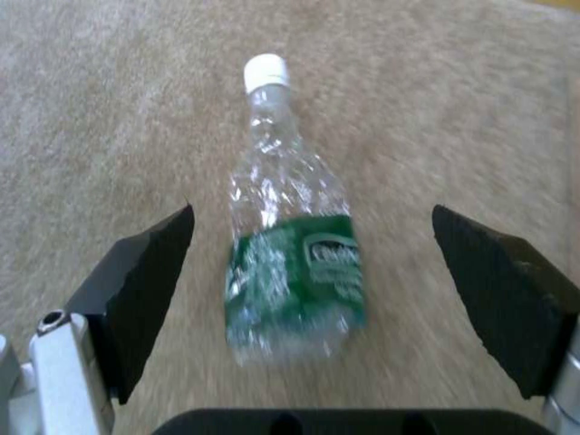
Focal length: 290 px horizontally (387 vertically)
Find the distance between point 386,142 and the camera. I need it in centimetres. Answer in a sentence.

That's 23.7 cm.

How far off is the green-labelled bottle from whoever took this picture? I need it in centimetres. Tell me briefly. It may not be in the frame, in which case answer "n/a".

18.6 cm or so.

